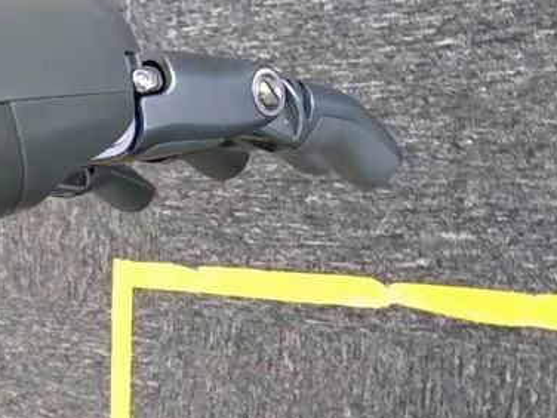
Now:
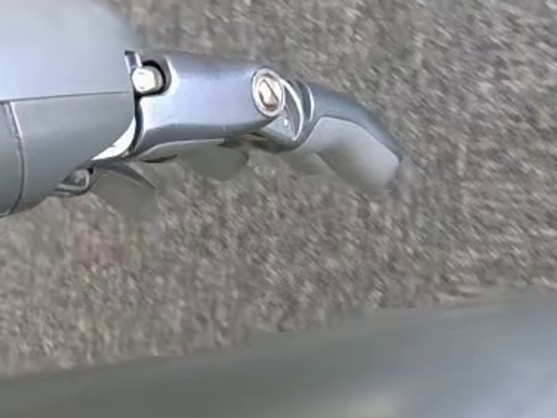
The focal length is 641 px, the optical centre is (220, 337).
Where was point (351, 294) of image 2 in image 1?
[488, 209]
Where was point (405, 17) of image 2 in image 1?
out of view
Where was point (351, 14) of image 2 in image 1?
out of view
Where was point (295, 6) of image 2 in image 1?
out of view
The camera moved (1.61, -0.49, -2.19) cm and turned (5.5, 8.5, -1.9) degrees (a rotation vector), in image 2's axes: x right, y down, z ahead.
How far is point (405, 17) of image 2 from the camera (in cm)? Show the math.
Match in image 1: out of view, so can't triangulate
Estimated depth ≈ 42.4 cm
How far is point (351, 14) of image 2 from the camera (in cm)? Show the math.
Match in image 1: out of view, so can't triangulate
Estimated depth ≈ 43.6 cm
